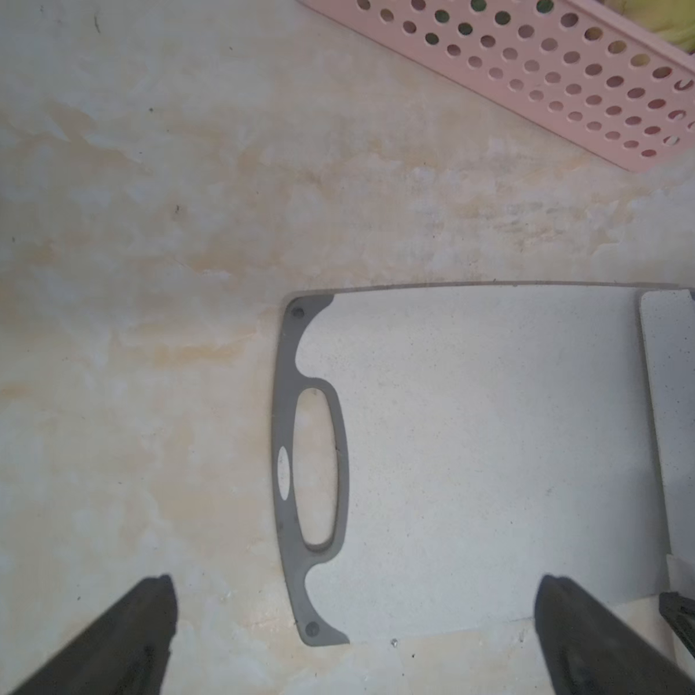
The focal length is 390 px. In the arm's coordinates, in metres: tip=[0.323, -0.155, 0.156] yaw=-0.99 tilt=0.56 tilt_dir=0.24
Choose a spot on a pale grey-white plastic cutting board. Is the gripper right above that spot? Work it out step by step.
Pale grey-white plastic cutting board: at (466, 452)
Spot straight below the gripper: (290, 461)
Error right in the image ≈ 0.112 m
Error up in the image ≈ 0.002 m
Image right, in the arm's axes = (cos(yaw), sin(yaw)) = (cos(-0.99), sin(-0.99)) = (0.549, -0.836)
Image up, in the arm's axes = (-sin(yaw), cos(yaw)) = (0.836, 0.549)
Move = error right × image right + error up × image up = 0.112 × (0.549, -0.836) + 0.002 × (0.836, 0.549) = (0.063, -0.093) m
Goal = tip + move = (0.323, -0.155) + (0.063, -0.093) = (0.386, -0.248) m
Length of the move = √(0.063² + (-0.093)²) = 0.112 m
Lined up (within 0.02 m)? 0.112 ≥ 0.02, so no
